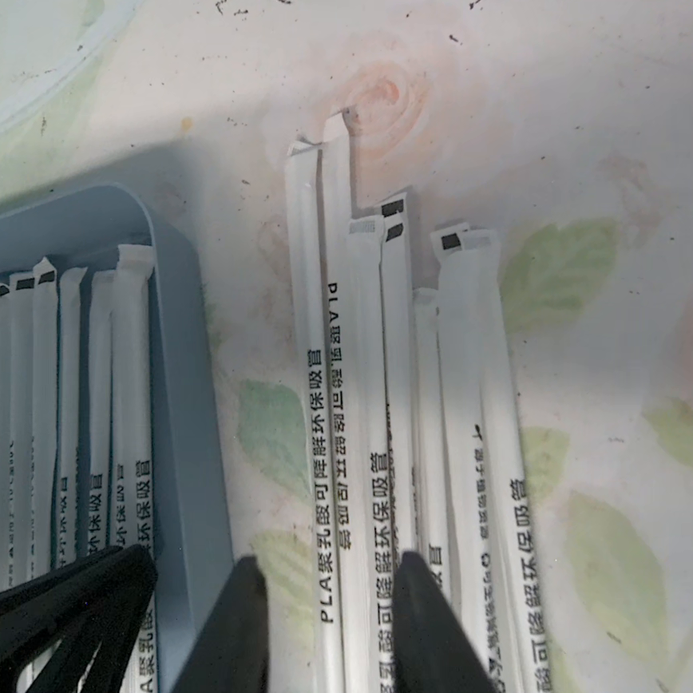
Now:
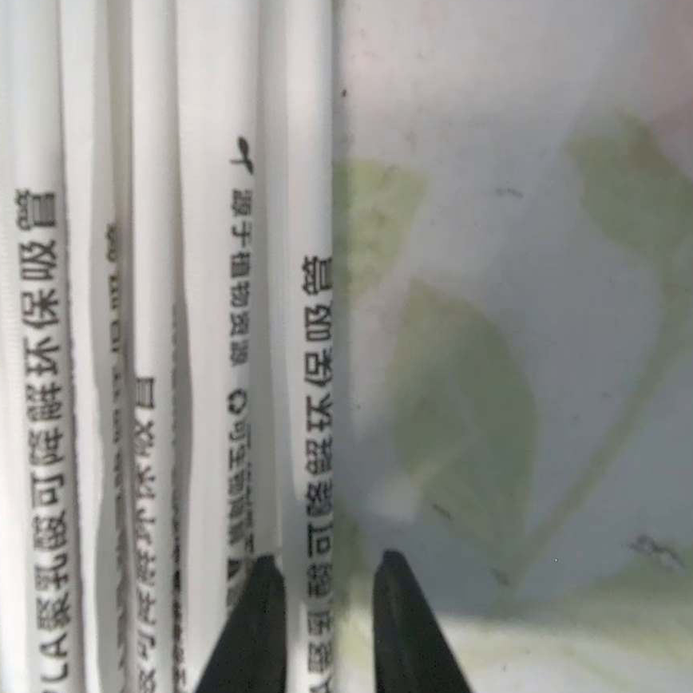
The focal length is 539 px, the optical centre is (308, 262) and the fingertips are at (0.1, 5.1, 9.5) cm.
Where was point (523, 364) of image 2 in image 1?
[645, 538]
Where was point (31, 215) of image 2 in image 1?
[378, 464]
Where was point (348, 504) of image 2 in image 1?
[554, 631]
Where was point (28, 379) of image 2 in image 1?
[376, 549]
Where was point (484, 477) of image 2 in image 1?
[636, 613]
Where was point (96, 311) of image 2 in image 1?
[409, 512]
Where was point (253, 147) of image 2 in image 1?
[482, 428]
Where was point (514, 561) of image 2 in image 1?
[669, 674]
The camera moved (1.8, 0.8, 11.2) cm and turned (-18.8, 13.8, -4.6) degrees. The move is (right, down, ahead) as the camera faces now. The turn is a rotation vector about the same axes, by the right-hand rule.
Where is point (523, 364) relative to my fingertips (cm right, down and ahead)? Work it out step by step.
Same point in image 1: (645, 538)
Lens distortion: small
With the camera's turn undone = (645, 538) rotated by (18.8, -13.8, 4.6) degrees = (450, 341)
Parallax in x = 450 - 523 = -73 px
Pixels from centre = 450 - 308 = 142 px
Depth = (focal length · move right - pixels from centre · move ahead) / parallax = (539 · 1.8 - 142 · 11.2) / (-73) = (970.2 - 1590.4) / (-73) = -620.2 / (-73) = 8.5 cm
Right of the camera = (x - centre x) · depth / focal length = (523 - 308) · 8.5 / 539 = 3.4 cm
Down from the camera = (y - centre y) · depth / focal length = (364 - 262) · 8.5 / 539 = 1.6 cm
From the fingertips = (right, down, depth) - fingertips = (3.4, 1.6, 8.5) - (0.1, 5.1, 9.5) = (3.3, -3.5, -1.0) cm
Is that point where the fingertips would close? no
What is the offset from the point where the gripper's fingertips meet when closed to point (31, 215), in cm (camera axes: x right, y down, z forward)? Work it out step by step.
Same point in image 1: (378, 464)
Lens distortion: small
With the camera's turn undone = (378, 464) rotated by (18.8, -13.8, 4.6) degrees = (238, 277)
Parallax in x = 238 - 31 = 207 px
Pixels from centre = 238 - 308 = -70 px
Depth = (focal length · move right - pixels from centre · move ahead) / parallax = (539 · 1.8 - (-70) · 11.2) / 207 = (970.2 - (-784)) / 207 = 1754.2 / 207 = 8.5 cm
Right of the camera = (x - centre x) · depth / focal length = (31 - 308) · 8.5 / 539 = -4.4 cm
Down from the camera = (y - centre y) · depth / focal length = (215 - 262) · 8.5 / 539 = -0.7 cm
From the fingertips = (right, down, depth) - fingertips = (-4.4, -0.7, 8.5) - (0.1, 5.1, 9.5) = (-4.5, -5.8, -1.0) cm
Is that point where the fingertips would close? no
